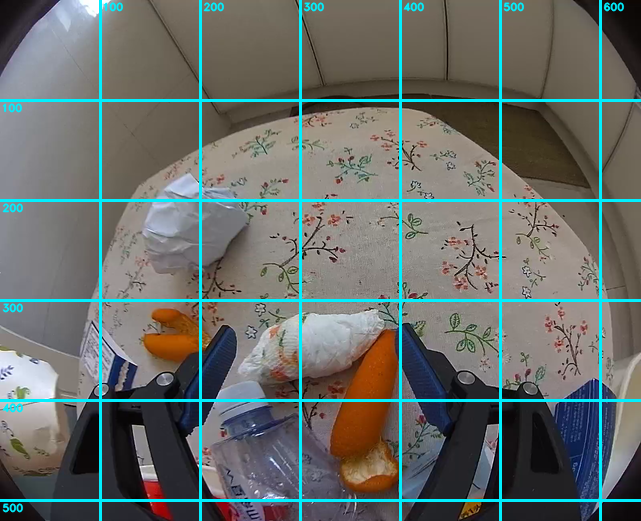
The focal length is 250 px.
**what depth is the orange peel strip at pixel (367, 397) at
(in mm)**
113

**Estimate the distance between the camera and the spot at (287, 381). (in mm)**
133

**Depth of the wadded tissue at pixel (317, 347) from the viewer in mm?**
127

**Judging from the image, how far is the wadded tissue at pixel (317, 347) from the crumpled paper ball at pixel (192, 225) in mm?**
111

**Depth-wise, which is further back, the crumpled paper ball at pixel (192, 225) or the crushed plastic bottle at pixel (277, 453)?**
crumpled paper ball

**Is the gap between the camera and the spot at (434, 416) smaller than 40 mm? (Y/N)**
N.

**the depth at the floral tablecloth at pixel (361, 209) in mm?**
181

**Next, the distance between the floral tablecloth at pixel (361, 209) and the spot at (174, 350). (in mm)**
179

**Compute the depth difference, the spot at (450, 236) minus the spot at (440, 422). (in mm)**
99

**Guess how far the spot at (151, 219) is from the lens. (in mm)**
145

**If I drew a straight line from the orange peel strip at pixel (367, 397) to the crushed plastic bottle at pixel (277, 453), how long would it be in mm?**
55

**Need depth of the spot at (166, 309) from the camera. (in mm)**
171

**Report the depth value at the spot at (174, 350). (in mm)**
156

